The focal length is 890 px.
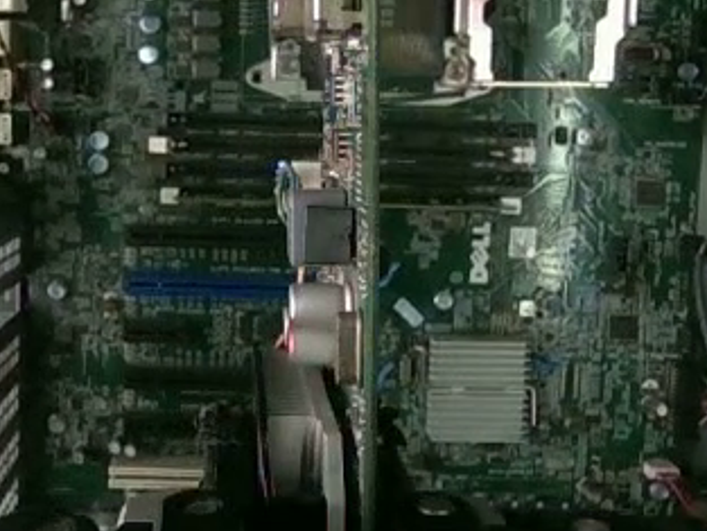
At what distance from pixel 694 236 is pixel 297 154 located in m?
0.171

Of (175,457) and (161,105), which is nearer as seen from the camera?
(161,105)

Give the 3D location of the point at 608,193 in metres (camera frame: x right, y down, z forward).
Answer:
(0.108, -0.032, 0.392)

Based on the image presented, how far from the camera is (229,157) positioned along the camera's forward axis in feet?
1.205

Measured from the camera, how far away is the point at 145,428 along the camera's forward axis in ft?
1.260

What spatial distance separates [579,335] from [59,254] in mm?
226

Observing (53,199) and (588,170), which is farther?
(588,170)

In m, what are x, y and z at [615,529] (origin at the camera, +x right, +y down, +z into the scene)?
(0.030, 0.031, 0.111)

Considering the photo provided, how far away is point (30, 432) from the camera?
0.381 meters

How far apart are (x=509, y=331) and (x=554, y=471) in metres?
0.066

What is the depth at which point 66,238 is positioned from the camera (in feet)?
1.208

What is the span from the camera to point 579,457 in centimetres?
41.1

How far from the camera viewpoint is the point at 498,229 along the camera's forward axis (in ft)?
1.276

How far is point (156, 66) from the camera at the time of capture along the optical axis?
1.177 feet

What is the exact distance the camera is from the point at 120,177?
0.365 meters

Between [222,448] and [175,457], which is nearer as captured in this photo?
[222,448]

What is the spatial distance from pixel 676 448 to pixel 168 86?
0.890ft
